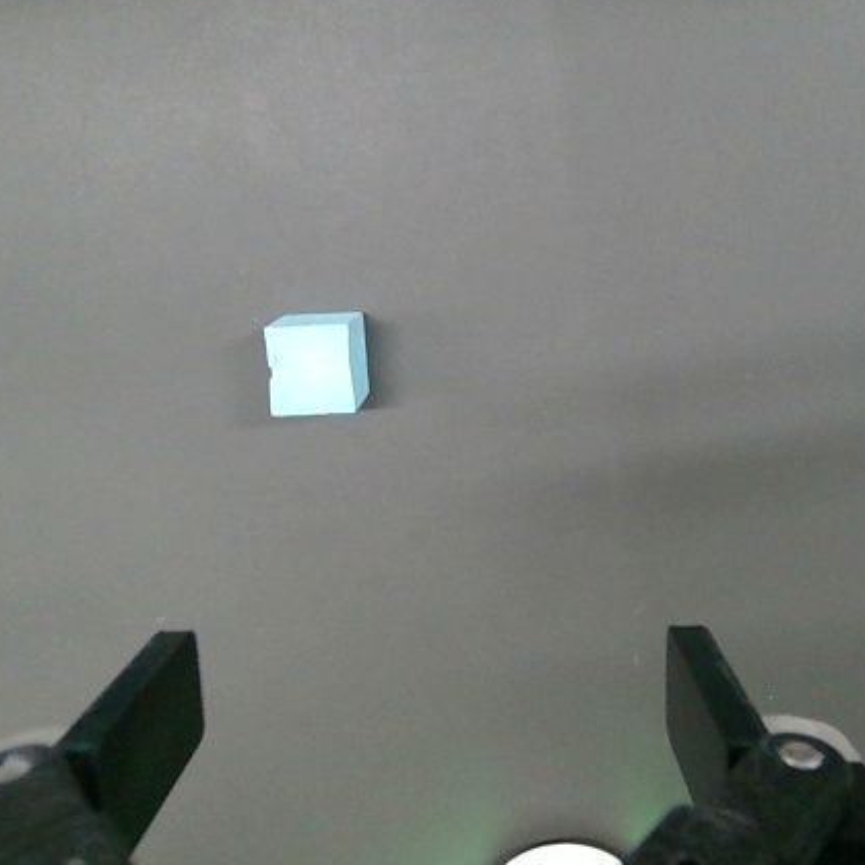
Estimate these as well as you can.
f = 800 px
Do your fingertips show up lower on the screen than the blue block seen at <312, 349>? Yes.
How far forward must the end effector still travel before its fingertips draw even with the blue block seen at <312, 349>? Roughly 377 mm.
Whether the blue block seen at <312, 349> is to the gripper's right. no
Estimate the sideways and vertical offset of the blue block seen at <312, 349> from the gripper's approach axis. 107 mm left and 48 mm up.
